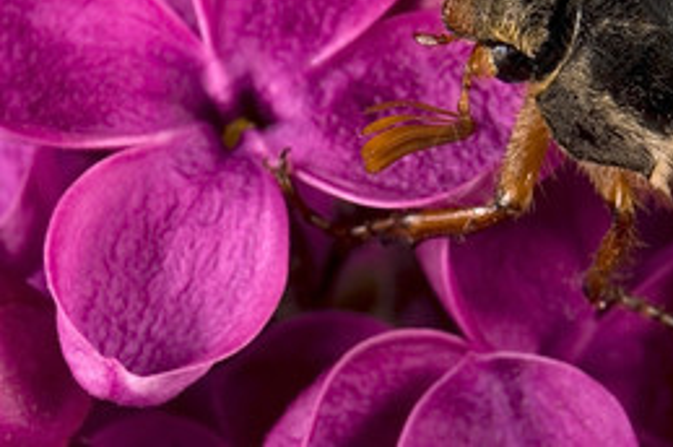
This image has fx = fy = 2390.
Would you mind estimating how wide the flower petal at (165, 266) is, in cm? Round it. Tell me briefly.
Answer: roughly 1 centimetre
